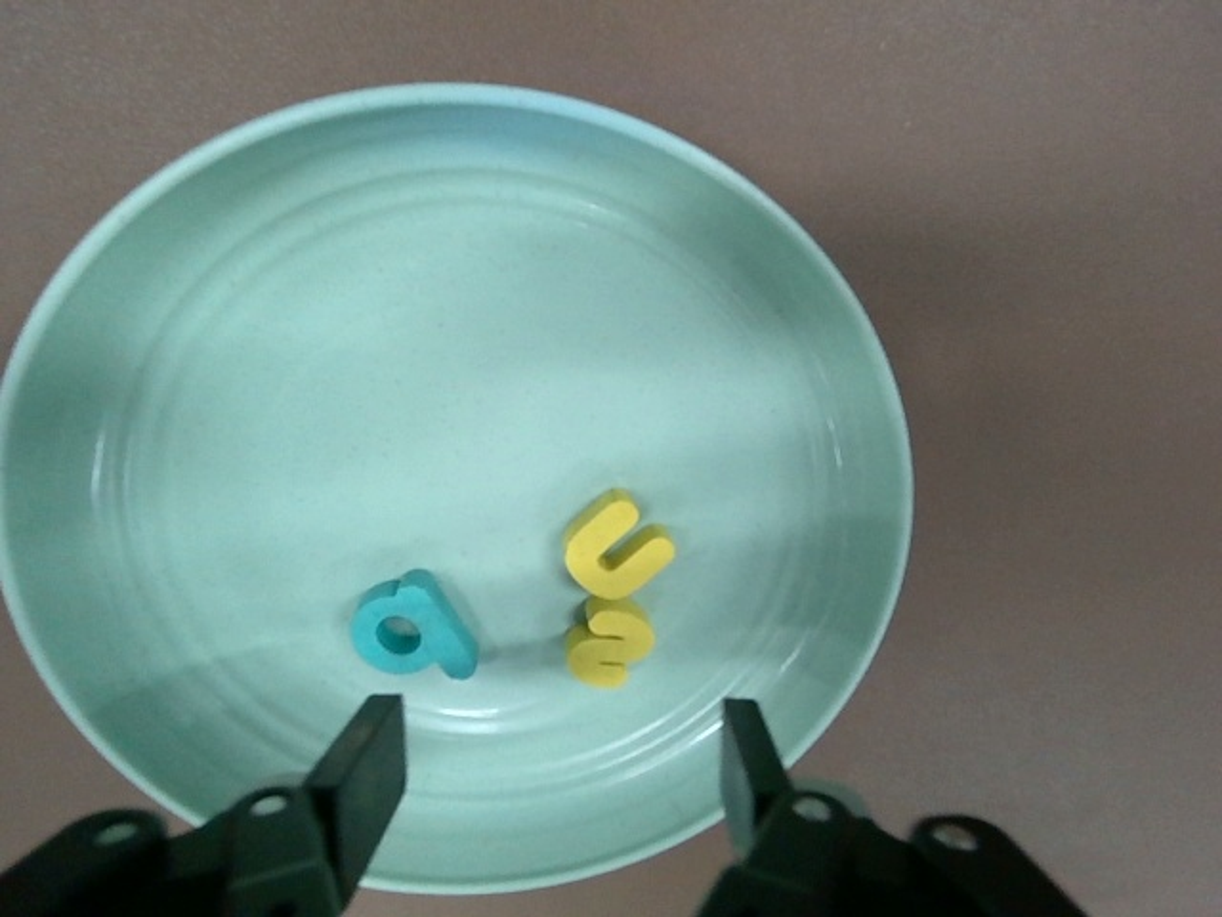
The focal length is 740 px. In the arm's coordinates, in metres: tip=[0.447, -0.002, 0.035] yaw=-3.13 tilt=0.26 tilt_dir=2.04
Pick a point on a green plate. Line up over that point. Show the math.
Green plate: pixel (480, 344)
Where the gripper would land: (557, 639)
Gap right in the picture ≈ -0.014 m
Gap up in the picture ≈ 0.080 m
Picture right, in the arm's axes = (cos(yaw), sin(yaw)) = (cos(-3.13), sin(-3.13)) = (-1.000, -0.012)
Picture up, in the arm's axes = (-sin(yaw), cos(yaw)) = (0.012, -1.000)
Move = gap right × picture right + gap up × picture up = -0.014 × (-1.000, -0.012) + 0.080 × (0.012, -1.000) = (0.015, -0.080) m
Goal = tip + move = (0.447, -0.002) + (0.015, -0.080) = (0.462, -0.082) m
Distance to move = √(0.015² + (-0.080)²) = 0.081 m
Lined up before the move (within 0.02 m)? 0.081 ≥ 0.02, so no
